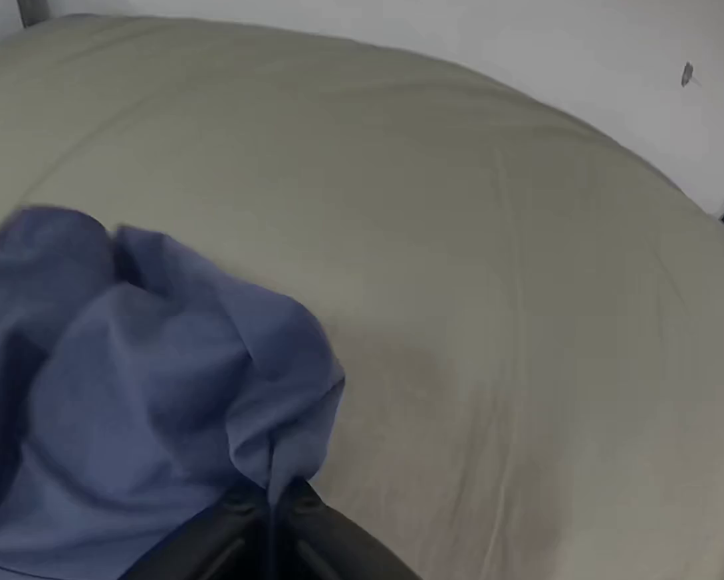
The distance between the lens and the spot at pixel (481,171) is 11.7 inches.
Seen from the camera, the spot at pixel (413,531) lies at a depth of 4.8 inches.
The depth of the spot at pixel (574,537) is 5.2 inches.
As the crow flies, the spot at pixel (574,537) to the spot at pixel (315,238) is 7.8 inches.
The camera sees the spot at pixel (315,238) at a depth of 8.1 inches.
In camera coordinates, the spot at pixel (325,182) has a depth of 9.5 inches.
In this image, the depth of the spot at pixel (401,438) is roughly 5.7 inches.
